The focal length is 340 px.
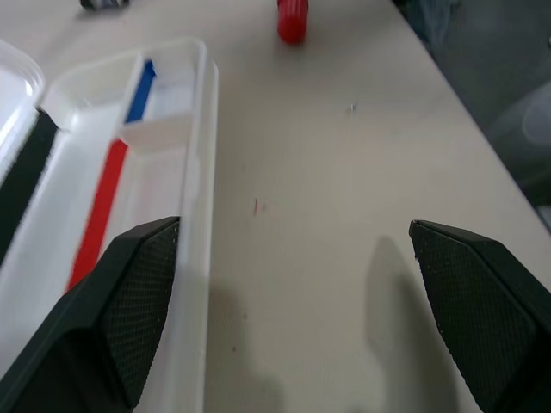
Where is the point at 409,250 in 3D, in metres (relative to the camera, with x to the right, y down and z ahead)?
(0.042, 0.013, 0.105)

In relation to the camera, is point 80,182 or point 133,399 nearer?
point 133,399

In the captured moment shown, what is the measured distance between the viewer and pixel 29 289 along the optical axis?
4.65 inches

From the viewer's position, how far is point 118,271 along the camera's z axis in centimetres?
6.6

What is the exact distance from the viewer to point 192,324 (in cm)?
9.9

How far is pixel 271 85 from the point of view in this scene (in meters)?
0.163

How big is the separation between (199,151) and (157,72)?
2.70 inches

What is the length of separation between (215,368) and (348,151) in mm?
90

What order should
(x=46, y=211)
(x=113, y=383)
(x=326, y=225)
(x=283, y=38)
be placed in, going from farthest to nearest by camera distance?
1. (x=283, y=38)
2. (x=46, y=211)
3. (x=326, y=225)
4. (x=113, y=383)

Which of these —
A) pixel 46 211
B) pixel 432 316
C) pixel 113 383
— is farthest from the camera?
pixel 46 211

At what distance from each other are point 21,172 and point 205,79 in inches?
3.40

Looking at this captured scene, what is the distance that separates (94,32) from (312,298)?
0.238 m

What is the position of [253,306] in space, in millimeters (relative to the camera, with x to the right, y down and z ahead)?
(-6, 30, 103)

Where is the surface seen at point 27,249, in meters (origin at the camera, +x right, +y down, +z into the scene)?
(-0.095, 0.016, 0.129)

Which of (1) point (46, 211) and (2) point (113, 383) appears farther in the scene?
(1) point (46, 211)

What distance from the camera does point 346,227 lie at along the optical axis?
4.47 inches

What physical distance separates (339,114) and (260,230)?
2.52 inches

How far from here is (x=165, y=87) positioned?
0.172 metres

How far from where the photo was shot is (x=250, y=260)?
11.2 cm

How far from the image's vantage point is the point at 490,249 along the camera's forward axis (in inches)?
2.88

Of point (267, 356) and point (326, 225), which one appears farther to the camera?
point (326, 225)

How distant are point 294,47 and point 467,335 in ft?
0.515

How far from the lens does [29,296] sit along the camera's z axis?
0.382 ft
